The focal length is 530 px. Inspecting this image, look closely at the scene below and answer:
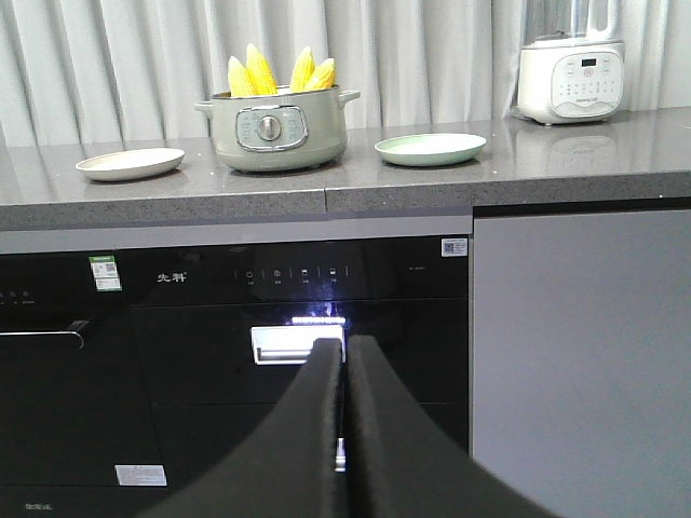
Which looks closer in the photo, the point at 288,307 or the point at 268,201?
the point at 268,201

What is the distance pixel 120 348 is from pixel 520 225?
2.410 ft

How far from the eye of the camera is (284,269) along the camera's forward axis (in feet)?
3.000

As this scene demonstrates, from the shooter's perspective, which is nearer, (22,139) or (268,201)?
(268,201)

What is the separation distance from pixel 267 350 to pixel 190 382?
170mm

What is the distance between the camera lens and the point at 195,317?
957 millimetres

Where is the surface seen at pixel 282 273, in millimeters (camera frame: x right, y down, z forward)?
(-108, 52, 918)

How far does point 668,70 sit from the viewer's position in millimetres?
1302

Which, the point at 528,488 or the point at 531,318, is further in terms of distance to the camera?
the point at 528,488

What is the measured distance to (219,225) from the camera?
89.6 centimetres

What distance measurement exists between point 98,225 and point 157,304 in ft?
0.564

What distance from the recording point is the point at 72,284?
0.960 metres

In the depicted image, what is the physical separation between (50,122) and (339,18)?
0.852 m

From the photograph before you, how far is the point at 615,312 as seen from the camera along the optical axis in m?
0.861

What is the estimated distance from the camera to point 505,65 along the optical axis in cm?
133.1

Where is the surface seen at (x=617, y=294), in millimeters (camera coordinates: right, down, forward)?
(428, 80, 850)

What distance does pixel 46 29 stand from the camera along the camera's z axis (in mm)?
1415
